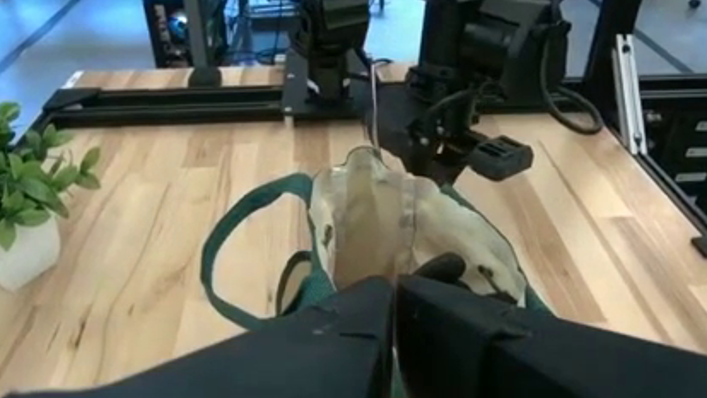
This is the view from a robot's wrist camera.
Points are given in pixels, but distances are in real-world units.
[INFO] the spot at pixel column 272, row 161 to the spot at pixel column 99, row 263 dist: 22.8cm
[INFO] farther item, the spot at pixel column 99, row 263 vs the spot at pixel column 125, row 4: the spot at pixel column 125, row 4
[INFO] the spot at pixel column 36, row 60 depth estimate: 303.3cm
[INFO] camera range to the spot at pixel column 651, row 33: 339.3cm
